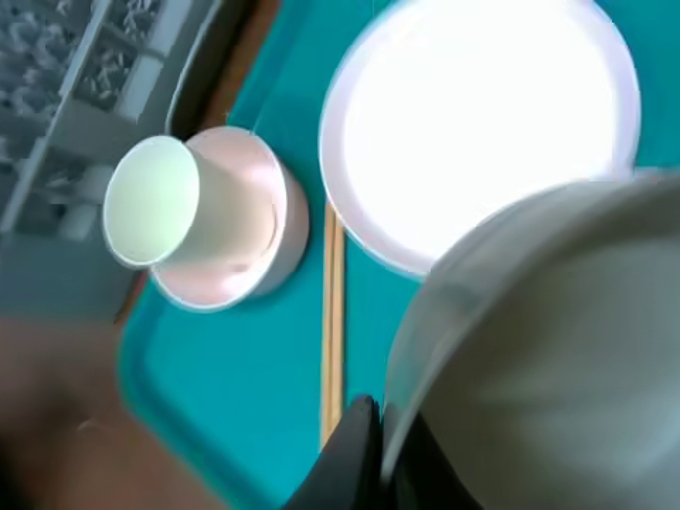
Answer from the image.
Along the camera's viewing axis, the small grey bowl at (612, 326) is 11.5 cm out.
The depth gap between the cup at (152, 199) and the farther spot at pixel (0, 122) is 17.5 cm.
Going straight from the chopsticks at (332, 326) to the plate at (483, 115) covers 16.3 cm.
